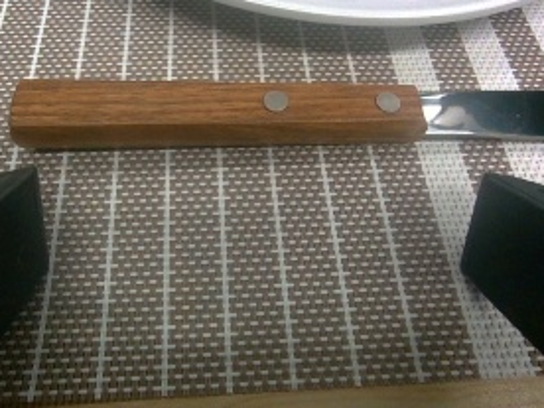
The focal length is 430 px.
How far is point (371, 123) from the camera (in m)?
0.10
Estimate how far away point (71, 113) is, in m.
0.10
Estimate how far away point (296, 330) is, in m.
0.09
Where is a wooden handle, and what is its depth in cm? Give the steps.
Location: (71, 115)
Opposite edges: (10, 114), (420, 114)
Size in pixels = 420 − 10 = 410 px
Physical size ≈ 9.6 cm
Distance = focal length × physical size ÷ size in pixels = 430 × 9.6 ÷ 410 = 10.1 cm
